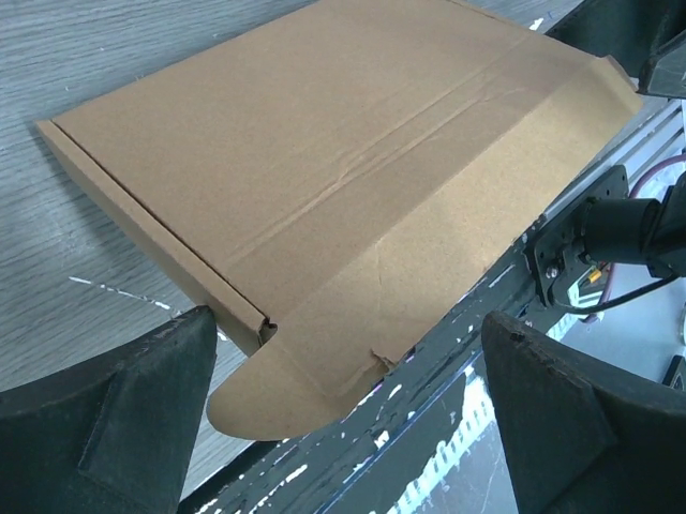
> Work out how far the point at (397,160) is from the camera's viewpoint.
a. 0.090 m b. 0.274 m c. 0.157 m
c
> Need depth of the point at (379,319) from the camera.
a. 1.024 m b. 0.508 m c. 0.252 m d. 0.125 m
d
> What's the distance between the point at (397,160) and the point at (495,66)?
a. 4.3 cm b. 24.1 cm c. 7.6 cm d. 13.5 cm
c
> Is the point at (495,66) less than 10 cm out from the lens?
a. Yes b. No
b
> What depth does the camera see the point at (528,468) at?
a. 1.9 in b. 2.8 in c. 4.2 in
c
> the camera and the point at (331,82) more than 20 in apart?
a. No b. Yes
a
